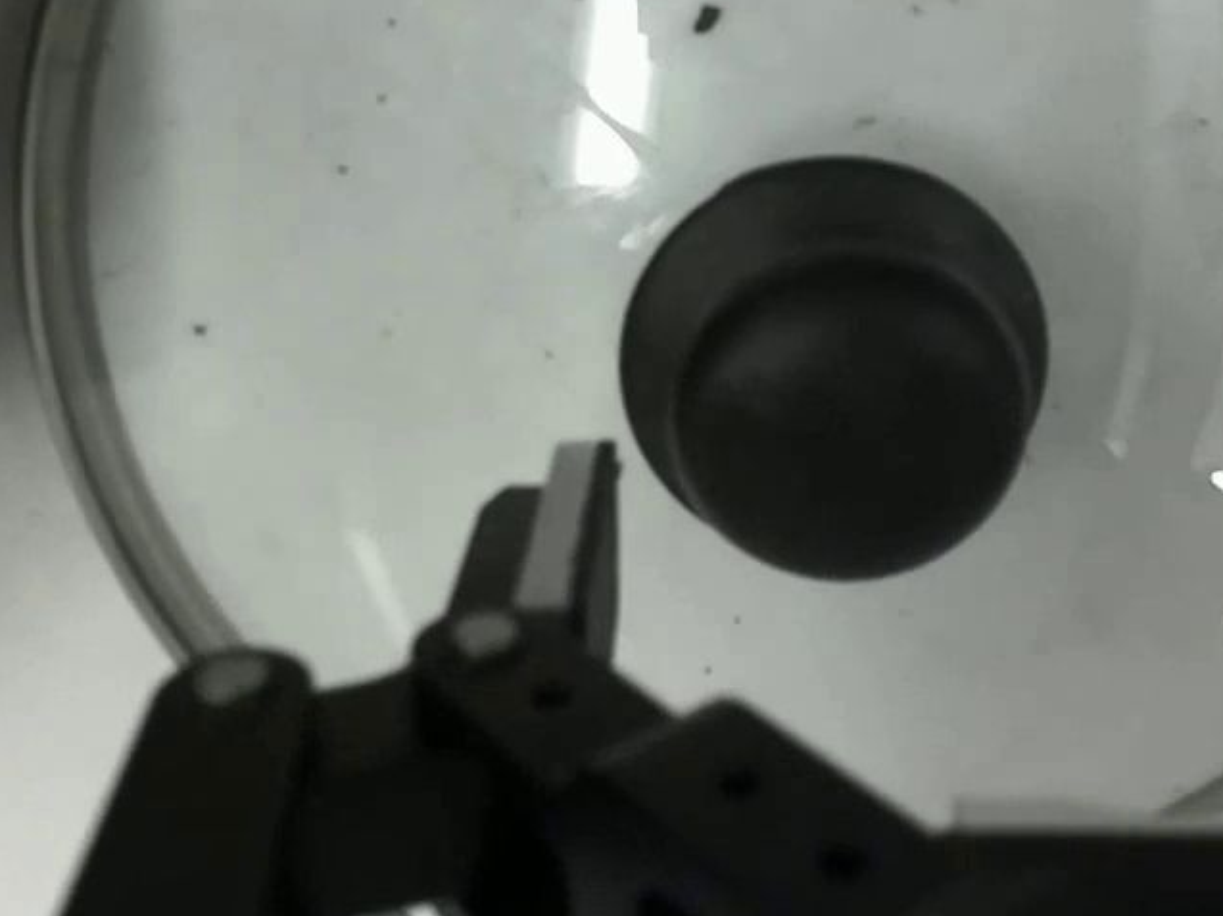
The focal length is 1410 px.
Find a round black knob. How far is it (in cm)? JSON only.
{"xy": [836, 315], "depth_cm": 19.4}
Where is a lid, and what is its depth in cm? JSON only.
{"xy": [947, 12], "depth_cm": 21.7}
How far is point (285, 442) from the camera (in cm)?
24.2
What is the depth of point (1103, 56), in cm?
21.9
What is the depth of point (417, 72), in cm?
22.0
